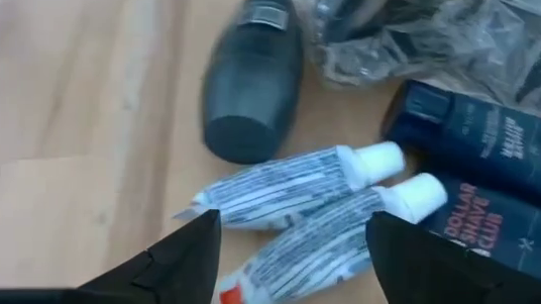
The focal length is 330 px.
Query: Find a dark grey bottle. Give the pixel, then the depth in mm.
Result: <251, 74>, 134 mm
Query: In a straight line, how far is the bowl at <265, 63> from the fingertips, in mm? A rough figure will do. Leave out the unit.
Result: No bowl in view.
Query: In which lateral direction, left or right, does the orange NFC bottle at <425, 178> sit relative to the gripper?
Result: Not found.
